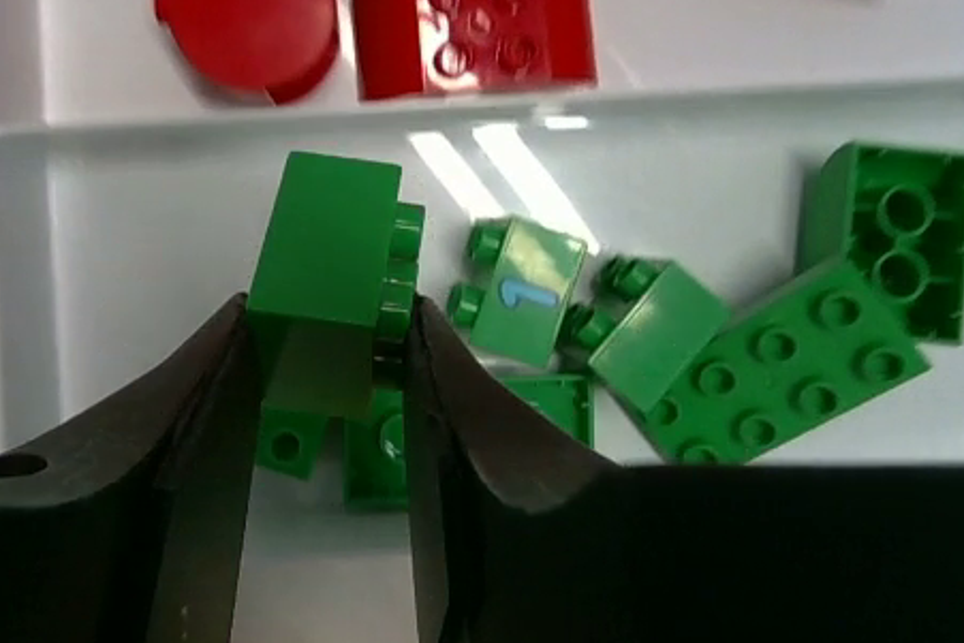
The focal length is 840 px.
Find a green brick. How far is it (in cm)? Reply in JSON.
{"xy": [526, 261], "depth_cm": 19.4}
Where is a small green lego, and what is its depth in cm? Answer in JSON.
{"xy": [821, 347], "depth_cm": 19.6}
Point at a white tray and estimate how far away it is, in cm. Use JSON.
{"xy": [122, 146], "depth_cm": 22.2}
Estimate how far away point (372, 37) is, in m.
0.213
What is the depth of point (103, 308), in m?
0.225
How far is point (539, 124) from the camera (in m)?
0.225
